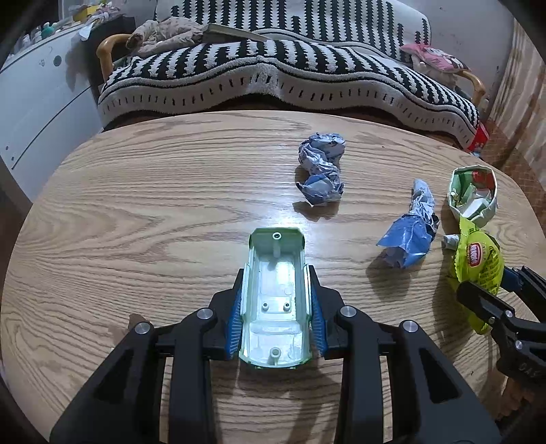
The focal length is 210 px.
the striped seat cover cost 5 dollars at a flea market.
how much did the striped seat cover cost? 5 dollars
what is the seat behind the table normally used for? sitting on
Which is the more distant of the pale green plastic toy-car shell seen at x=275, y=293 and the point at x=441, y=199? Format: JSON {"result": "point at x=441, y=199"}
What is the distance between the camera and the round wooden table seen at x=136, y=212 in inches? Format: JSON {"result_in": 6.6}
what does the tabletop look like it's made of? it looks like wood, with the grain showing clearly.
Taking the point at x=316, y=218 as the closer one, how much farther is the black-and-white striped blanket seen at x=273, y=71 in inches? Format: JSON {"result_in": 12.4}
How far is the crumpled blue-white wrapper seen at x=322, y=170 from me, looking through this camera in inches? Format: JSON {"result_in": 6.7}
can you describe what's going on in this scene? a black gripper is holding a pale green plastic piece over a table. a few crumpled wrappers are scattered toward the right side, and another black gripper is at the right edge by a yellow-green one. behind the table there's a seat with a black-and-white patterned cover.
